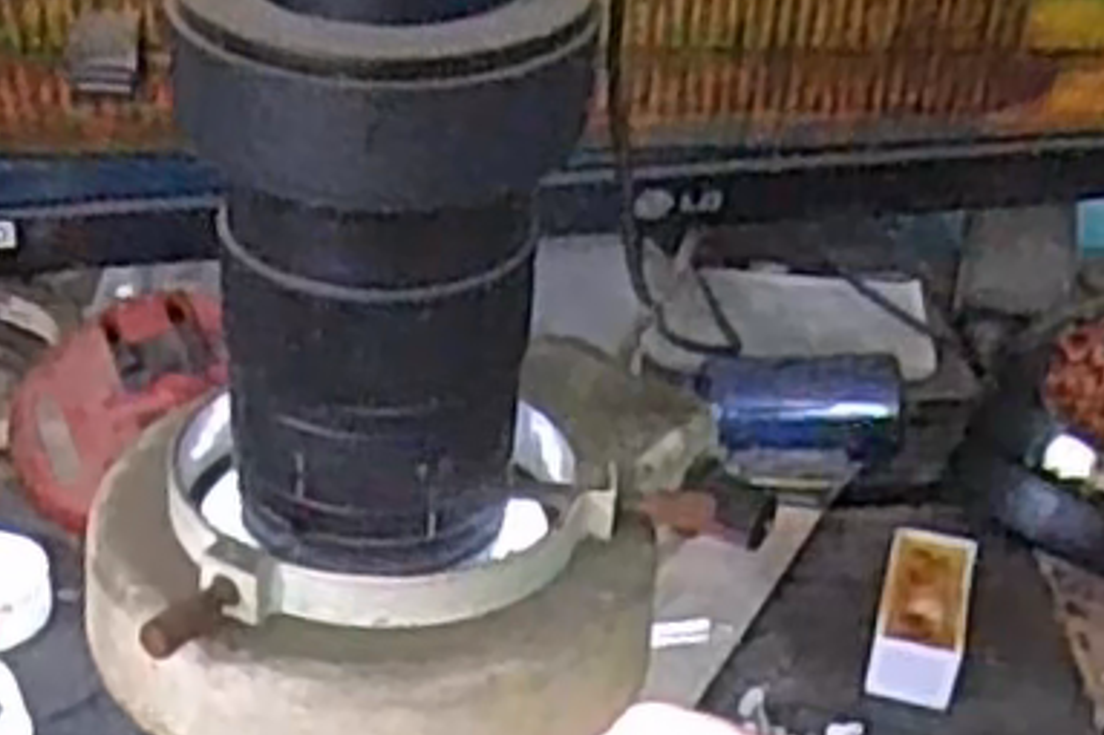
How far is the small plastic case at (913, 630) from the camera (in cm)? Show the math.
Endpoints: (939, 532), (906, 705)
Real span ≈ 4.6 cm
Span in pixels = √((939 − 906)² + (705 − 532)²) = 176 px
Focal length ≈ 1800 px
Depth = focal length × real span / span in pixels = 1800 × 4.6 / 176 = 47.0 cm
